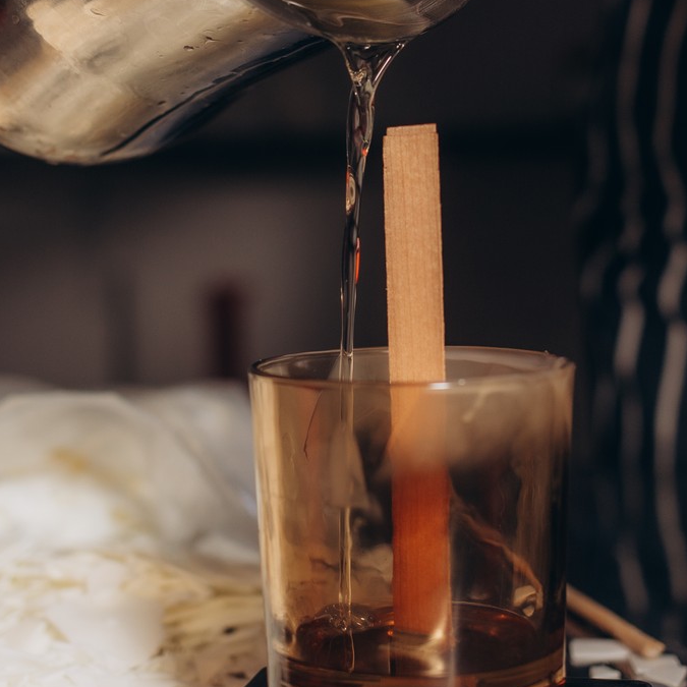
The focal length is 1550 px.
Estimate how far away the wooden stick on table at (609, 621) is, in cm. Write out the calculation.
Opposite edges: (565, 593), (662, 654)
True size ~ 5.1 cm
Size in pixels = sqrt((662 - 565)**2 + (654 - 593)**2) = 115 px
Depth = focal length * true size / size in pixels = 1550 * 5.1 / 115 = 68.7 cm
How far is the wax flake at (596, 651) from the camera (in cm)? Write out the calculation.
Opposite edges: (568, 651), (630, 651)
True size ~ 2.8 cm
Size in pixels = 630 - 568 = 62 px
Depth = focal length * true size / size in pixels = 1550 * 2.8 / 62 = 70.0 cm
